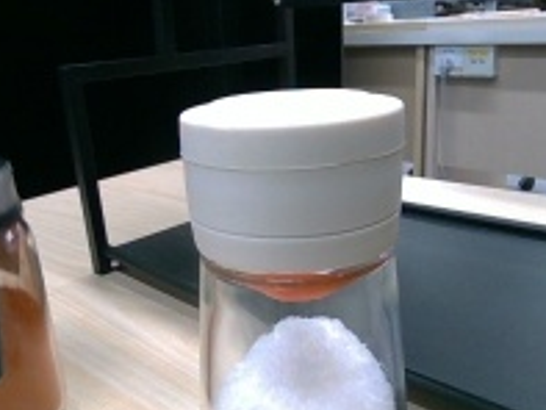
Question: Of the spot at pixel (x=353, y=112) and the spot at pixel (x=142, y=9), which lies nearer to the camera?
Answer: The spot at pixel (x=353, y=112).

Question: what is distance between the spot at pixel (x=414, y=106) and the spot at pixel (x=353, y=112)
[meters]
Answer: Approximately 1.727 metres.

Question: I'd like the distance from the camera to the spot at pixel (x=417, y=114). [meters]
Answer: Approximately 1.801 metres.

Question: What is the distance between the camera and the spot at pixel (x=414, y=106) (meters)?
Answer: Approximately 1.800 metres.

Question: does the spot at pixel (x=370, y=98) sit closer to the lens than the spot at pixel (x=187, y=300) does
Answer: Yes.

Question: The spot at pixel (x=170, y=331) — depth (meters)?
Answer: Approximately 0.330 metres.

